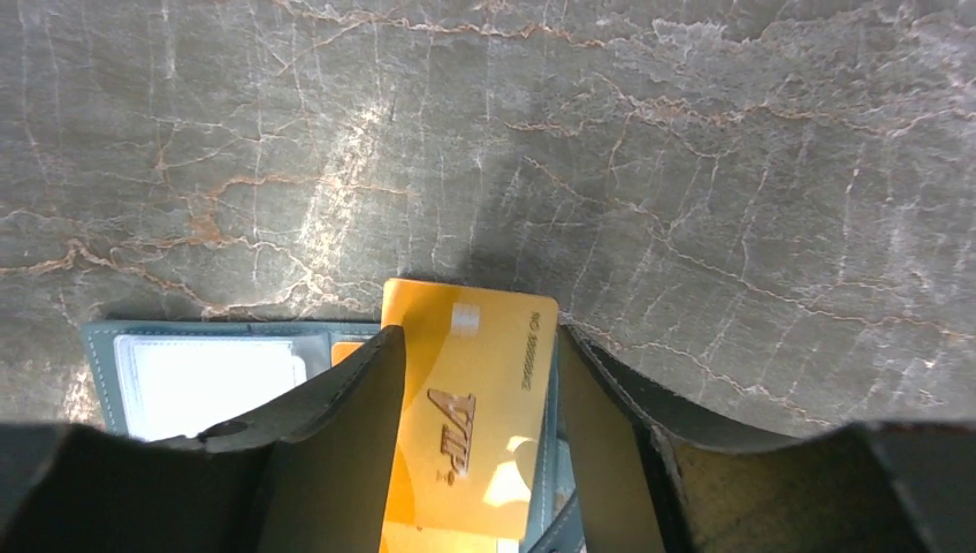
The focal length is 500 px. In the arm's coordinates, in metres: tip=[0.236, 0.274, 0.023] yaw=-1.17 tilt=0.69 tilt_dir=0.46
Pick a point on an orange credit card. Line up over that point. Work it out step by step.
Orange credit card: at (479, 333)
Where the gripper would land: (482, 329)
Offset right in the image ≈ -0.001 m
Offset up in the image ≈ -0.002 m
Image right, in the arm's axes = (cos(yaw), sin(yaw)) = (cos(-1.17), sin(-1.17)) = (0.390, -0.921)
Image up, in the arm's axes = (-sin(yaw), cos(yaw)) = (0.921, 0.390)
Move = offset right × image right + offset up × image up = -0.001 × (0.390, -0.921) + (-0.002) × (0.921, 0.390) = (-0.002, 0.000) m
New position = tip + move = (0.236, 0.274) + (-0.002, 0.000) = (0.234, 0.274) m
Distance to move = √((-0.002)² + 0.000²) = 0.002 m
Lined up before the move (within 0.02 m)? 0.002 < 0.02, so yes
